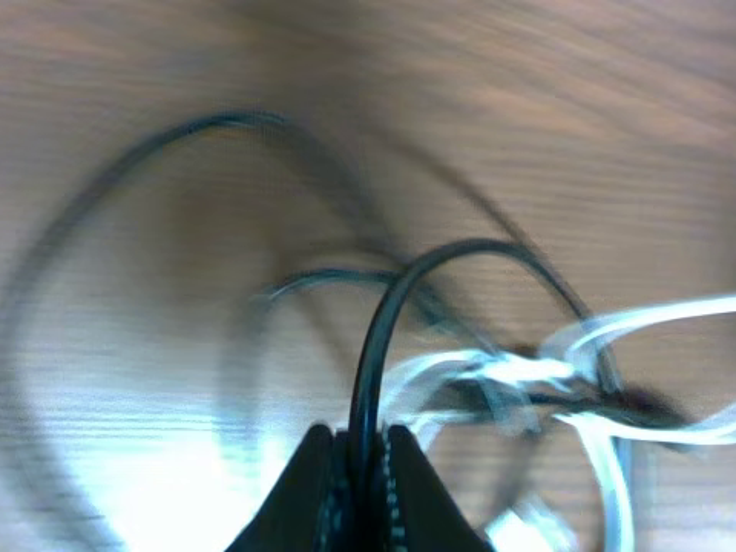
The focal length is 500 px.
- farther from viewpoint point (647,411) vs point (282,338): point (647,411)
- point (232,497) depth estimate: 16.4 cm
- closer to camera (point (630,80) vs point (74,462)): point (74,462)
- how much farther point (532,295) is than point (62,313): 4.7 cm
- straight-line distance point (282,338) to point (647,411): 16.0 cm
